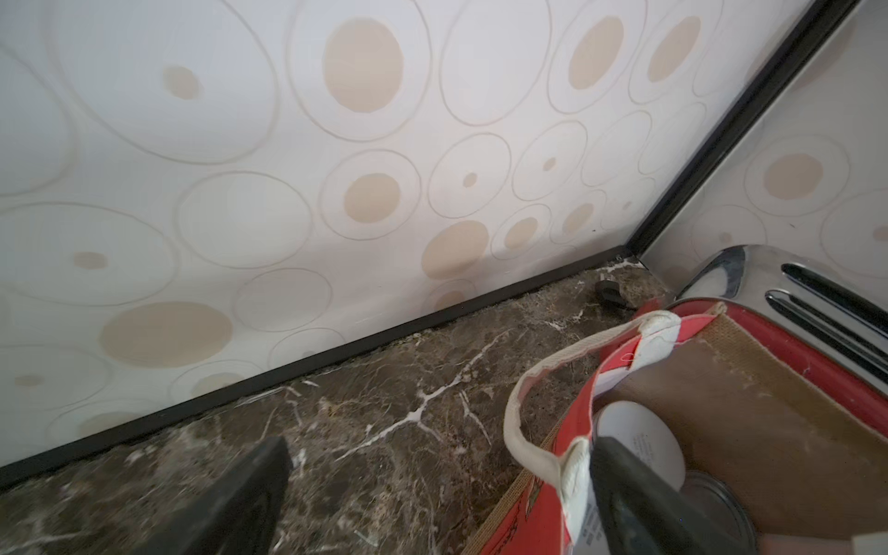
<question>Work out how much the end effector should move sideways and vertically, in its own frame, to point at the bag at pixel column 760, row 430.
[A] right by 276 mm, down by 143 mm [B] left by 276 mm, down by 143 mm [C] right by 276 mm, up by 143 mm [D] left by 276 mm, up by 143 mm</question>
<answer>A</answer>
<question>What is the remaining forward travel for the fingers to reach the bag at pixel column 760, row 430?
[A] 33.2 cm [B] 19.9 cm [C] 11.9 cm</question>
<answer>C</answer>
